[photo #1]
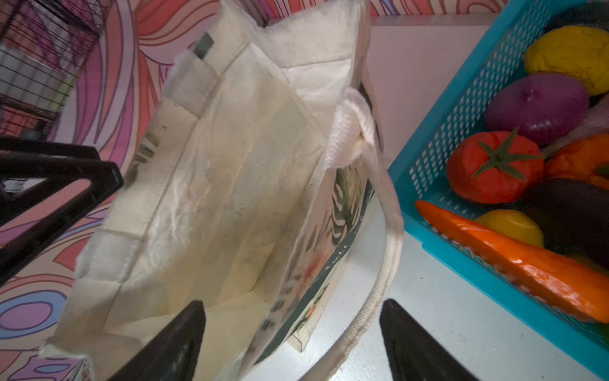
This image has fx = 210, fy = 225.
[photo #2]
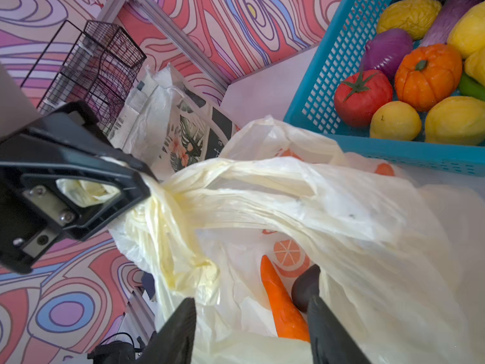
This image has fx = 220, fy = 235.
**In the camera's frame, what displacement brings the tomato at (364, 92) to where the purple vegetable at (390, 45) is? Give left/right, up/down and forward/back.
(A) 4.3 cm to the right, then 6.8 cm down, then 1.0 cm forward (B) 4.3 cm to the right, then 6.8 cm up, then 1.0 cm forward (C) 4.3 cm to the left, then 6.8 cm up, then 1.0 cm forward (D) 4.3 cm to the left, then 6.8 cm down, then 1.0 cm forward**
(B)

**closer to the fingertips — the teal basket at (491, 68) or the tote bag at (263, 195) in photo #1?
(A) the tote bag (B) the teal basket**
(A)

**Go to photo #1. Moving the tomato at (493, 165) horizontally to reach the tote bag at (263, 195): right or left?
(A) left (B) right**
(A)

